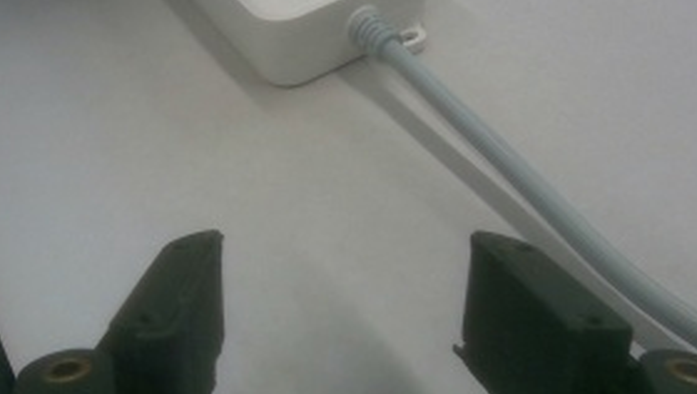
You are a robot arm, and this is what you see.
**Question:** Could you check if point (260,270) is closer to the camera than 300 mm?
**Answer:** Yes.

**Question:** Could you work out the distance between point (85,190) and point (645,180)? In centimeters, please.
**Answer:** 17.6 cm.

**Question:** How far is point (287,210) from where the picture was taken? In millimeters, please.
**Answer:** 166 mm.

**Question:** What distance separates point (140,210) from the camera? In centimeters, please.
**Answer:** 16.6 cm.

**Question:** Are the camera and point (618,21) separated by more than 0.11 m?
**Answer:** Yes.

